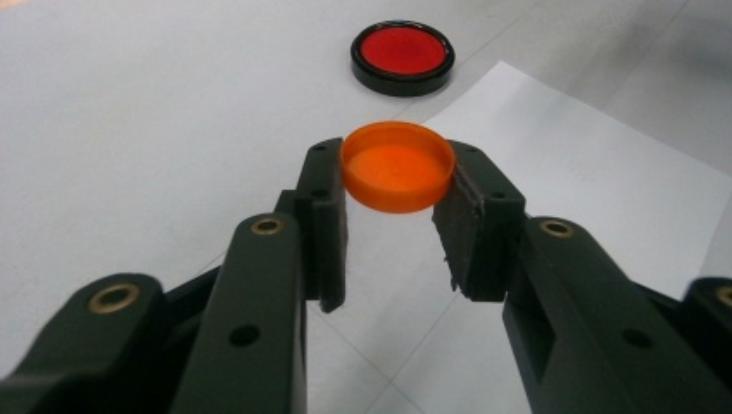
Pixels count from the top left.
In this image, the depth of the surface at (442, 83) is roughly 24.3 centimetres.
Seen from the camera, the orange cap near (397, 168) lies at a depth of 8.3 centimetres.
The Euclidean distance from the dish near (401, 57) to the orange cap near (397, 168) measures 18.3 centimetres.
Given the dish near (401, 57) and the surface at (420, 245), the farther one from the lens is the dish near (401, 57).
The straight-line distance between the paper near (589, 192) and the surface at (420, 245) is 9.9 centimetres.
